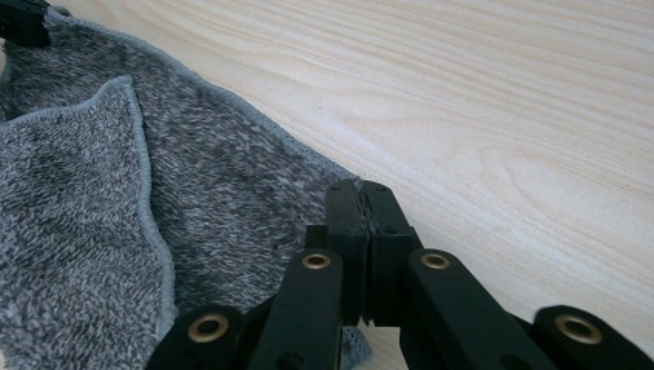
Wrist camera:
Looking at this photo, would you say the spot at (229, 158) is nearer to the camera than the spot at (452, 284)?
No.

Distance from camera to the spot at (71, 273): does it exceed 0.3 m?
No.

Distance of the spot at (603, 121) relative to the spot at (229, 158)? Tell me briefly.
0.197 m

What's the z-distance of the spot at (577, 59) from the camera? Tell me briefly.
Close to 0.190 m.

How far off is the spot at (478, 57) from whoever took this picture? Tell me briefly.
Roughly 0.198 m.

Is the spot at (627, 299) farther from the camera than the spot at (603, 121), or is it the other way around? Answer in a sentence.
The spot at (603, 121) is further.

